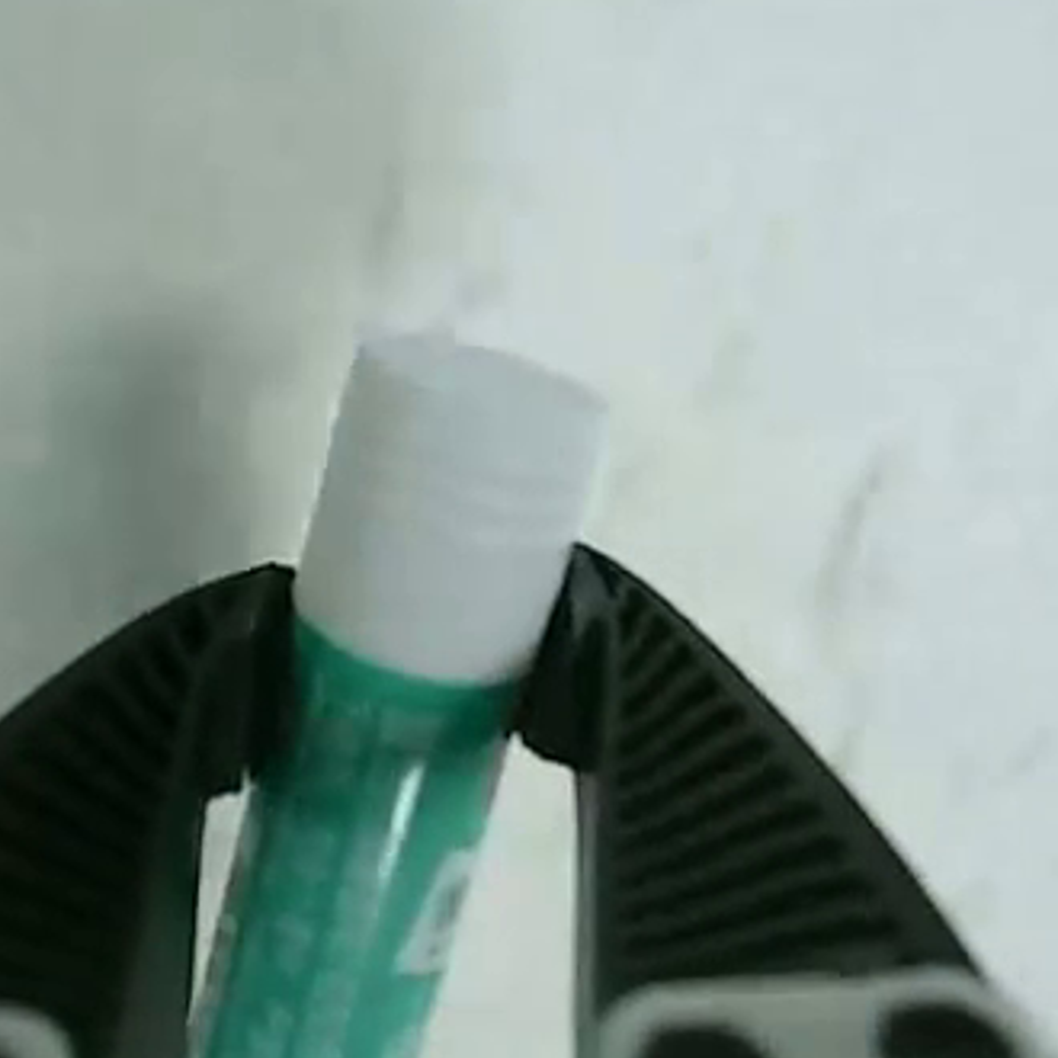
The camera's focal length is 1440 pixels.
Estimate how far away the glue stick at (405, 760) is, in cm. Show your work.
Physical size ≈ 1.9 cm
Edge pixels: (290, 728), (494, 786)
Apparent size = √((494 - 290)² + (786 - 728)²) = 212 px
Distance from the camera = focal length · physical size / apparent size = 1440 · 1.9 / 212 = 12.9 cm
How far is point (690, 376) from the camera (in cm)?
15.6
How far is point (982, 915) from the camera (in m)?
0.174
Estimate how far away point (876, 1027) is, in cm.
7.8
